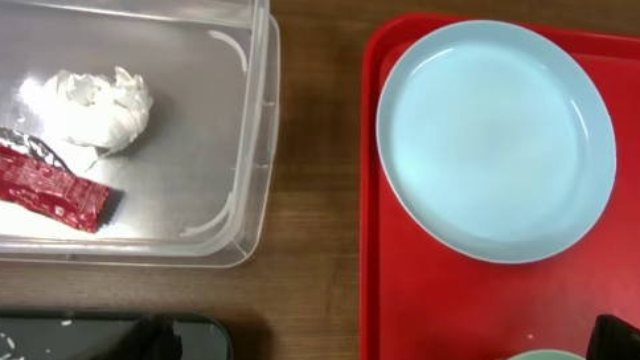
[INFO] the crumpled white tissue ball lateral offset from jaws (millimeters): 179 left
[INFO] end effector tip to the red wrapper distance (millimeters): 269
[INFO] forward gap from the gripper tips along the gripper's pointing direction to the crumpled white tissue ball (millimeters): 185
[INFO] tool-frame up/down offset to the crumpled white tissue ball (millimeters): 3 up
